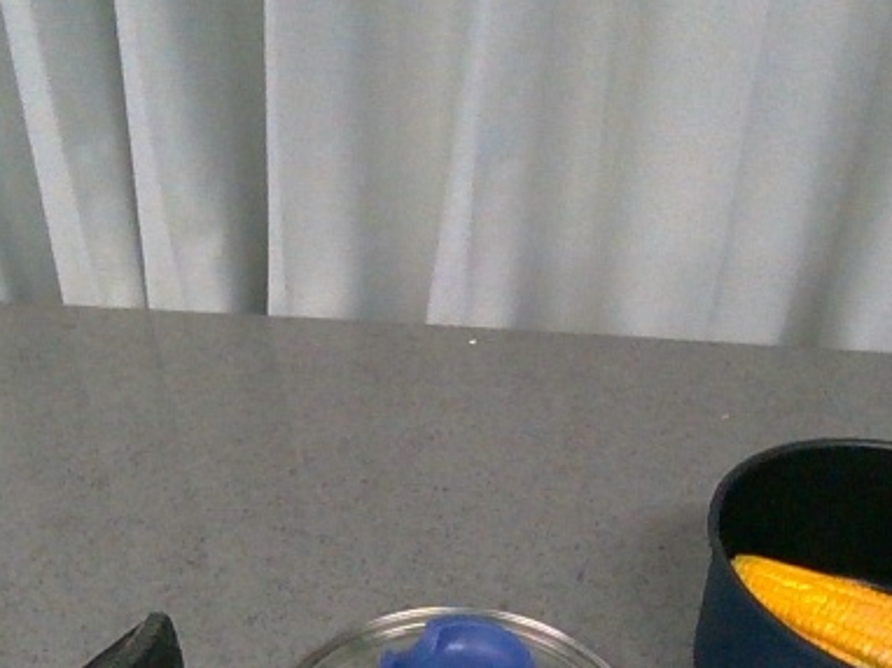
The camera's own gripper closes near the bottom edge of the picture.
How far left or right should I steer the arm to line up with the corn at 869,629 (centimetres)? 15.5 centimetres right.
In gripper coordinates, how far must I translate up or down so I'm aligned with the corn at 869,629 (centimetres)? 17.6 centimetres down.
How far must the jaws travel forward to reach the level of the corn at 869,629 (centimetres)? 20.9 centimetres.
